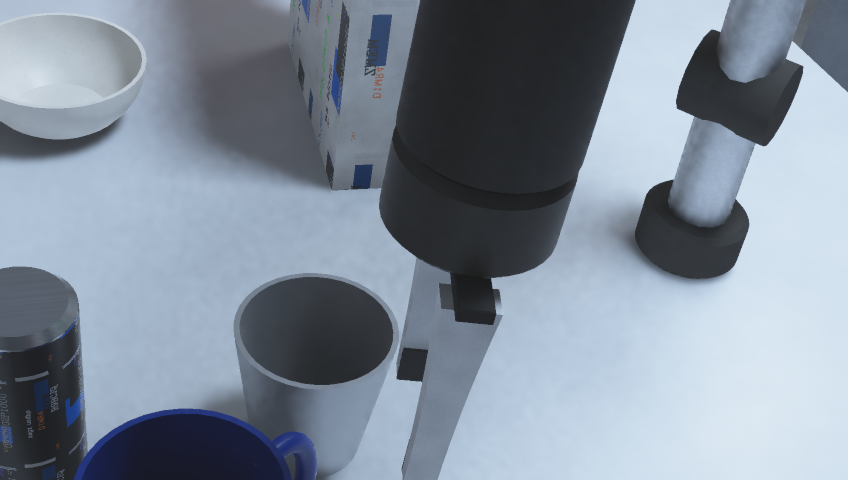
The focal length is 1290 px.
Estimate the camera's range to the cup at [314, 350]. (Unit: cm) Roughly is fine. about 70 cm
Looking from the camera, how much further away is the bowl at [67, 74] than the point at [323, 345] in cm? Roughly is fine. about 21 cm
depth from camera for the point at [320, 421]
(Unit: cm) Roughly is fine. about 63 cm
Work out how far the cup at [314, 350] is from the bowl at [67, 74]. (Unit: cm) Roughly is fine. about 34 cm
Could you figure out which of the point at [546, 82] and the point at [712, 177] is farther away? the point at [712, 177]
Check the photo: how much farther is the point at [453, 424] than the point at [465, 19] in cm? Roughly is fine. about 9 cm
